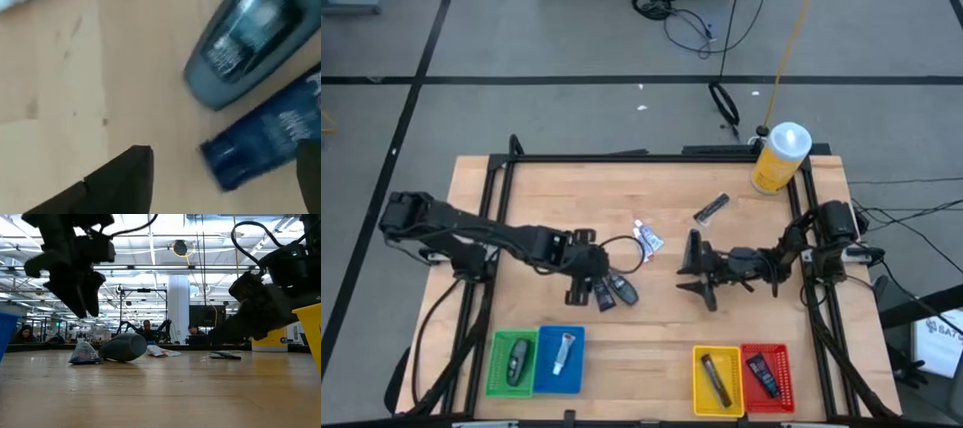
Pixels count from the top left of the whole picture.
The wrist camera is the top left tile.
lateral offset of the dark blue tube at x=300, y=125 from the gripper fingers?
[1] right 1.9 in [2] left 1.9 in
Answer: [1]
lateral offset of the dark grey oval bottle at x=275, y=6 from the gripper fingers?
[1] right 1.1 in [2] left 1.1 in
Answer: [1]
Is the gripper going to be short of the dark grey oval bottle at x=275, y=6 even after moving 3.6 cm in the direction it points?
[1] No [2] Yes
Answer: [2]
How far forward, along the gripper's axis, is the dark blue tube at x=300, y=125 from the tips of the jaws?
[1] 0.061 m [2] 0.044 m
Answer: [1]
